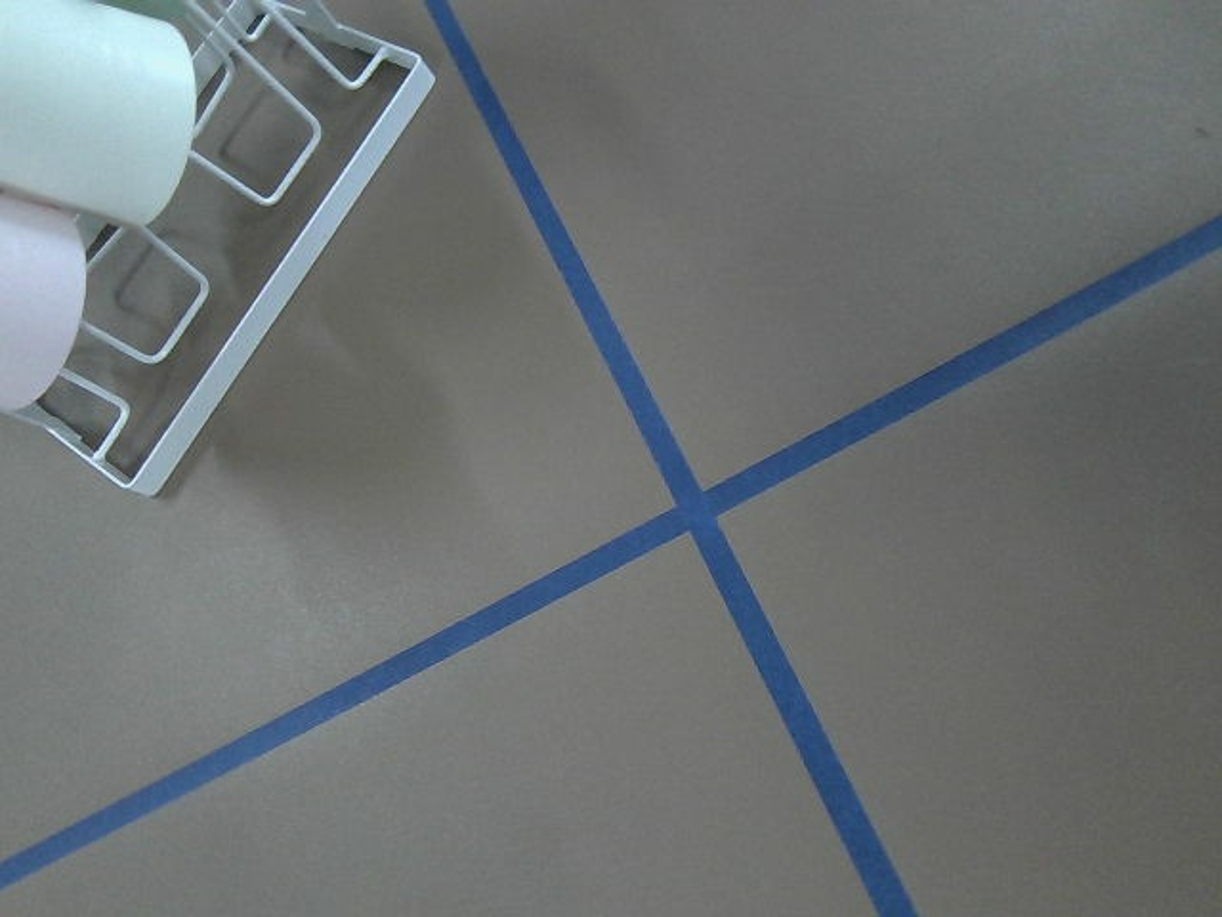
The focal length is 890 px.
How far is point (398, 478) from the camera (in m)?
0.35
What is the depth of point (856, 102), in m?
0.33
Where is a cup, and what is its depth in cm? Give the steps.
Pixel: (41, 239)
Edge pixels: (42, 205), (42, 392)
Span in pixels = 392 - 205 = 187 px
Actual span ≈ 6.4 cm
Depth = focal length · actual span / span in pixels = 890 · 6.4 / 187 = 30.5 cm
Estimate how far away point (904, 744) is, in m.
0.27
